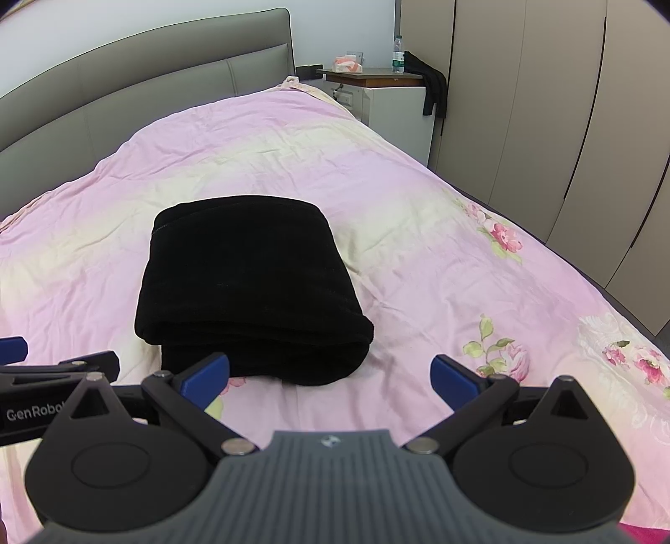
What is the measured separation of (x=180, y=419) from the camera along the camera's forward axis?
0.214 feet

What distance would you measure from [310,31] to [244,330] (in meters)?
1.69

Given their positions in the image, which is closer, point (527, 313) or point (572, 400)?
point (572, 400)

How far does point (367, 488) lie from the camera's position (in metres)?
0.04

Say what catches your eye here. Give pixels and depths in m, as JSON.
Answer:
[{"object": "white nightstand", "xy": [390, 105], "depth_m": 1.362}]

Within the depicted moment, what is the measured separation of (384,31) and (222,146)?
1549 mm

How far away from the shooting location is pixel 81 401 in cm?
6.2

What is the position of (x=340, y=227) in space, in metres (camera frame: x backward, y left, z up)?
(-0.524, -0.013, 0.091)

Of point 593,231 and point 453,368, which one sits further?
point 593,231

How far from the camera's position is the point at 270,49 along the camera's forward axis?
1.13 metres

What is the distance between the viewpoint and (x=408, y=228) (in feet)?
1.66

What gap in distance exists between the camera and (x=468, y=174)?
164.9cm

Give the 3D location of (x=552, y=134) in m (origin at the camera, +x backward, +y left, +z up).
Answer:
(-1.103, -1.049, 0.699)

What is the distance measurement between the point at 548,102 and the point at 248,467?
167.8 cm

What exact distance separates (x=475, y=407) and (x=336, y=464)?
0.04 m

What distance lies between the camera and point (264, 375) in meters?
0.34

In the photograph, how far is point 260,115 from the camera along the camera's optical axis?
0.88 metres

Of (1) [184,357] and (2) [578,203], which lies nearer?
(1) [184,357]
